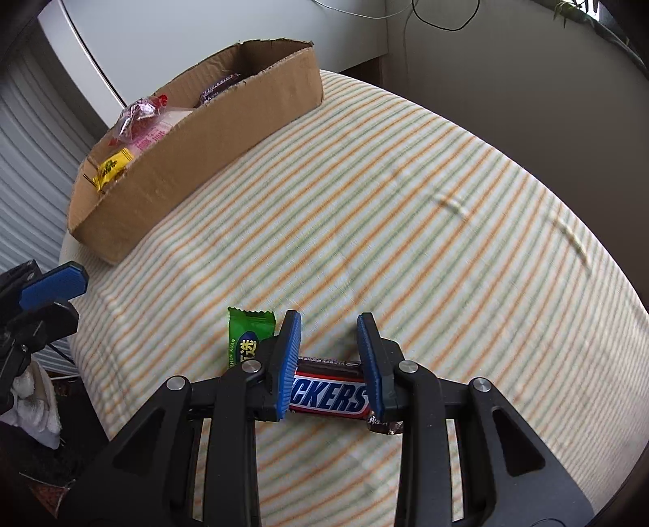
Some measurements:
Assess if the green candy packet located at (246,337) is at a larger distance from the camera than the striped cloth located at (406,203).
no
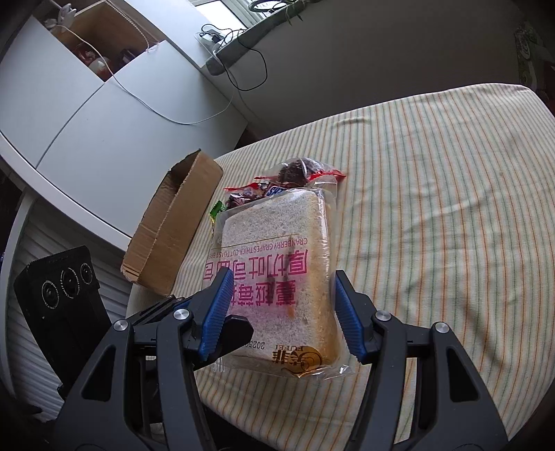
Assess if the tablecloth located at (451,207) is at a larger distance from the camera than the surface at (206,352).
yes
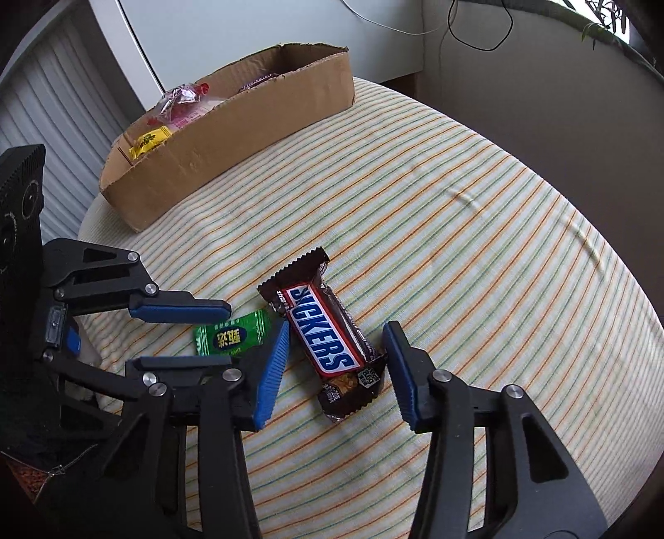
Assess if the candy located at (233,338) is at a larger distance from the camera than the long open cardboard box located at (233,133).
no
